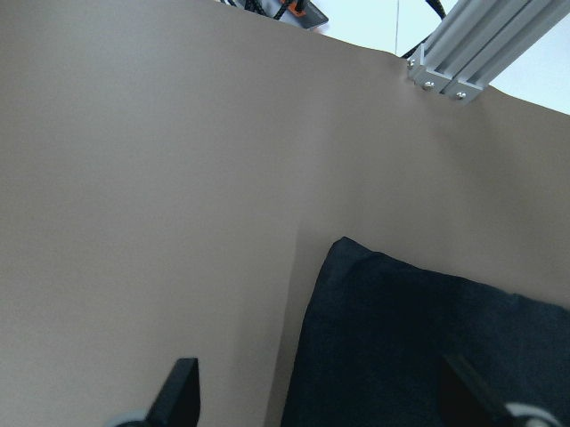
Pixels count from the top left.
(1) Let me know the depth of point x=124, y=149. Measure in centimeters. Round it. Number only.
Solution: 30
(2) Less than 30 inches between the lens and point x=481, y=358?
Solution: yep
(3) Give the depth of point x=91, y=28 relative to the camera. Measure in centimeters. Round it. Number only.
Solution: 32
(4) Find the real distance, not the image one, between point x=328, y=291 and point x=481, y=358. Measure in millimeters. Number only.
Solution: 125
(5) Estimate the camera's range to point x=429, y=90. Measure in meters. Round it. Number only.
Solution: 0.39
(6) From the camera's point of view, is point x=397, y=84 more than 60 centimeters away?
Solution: nope
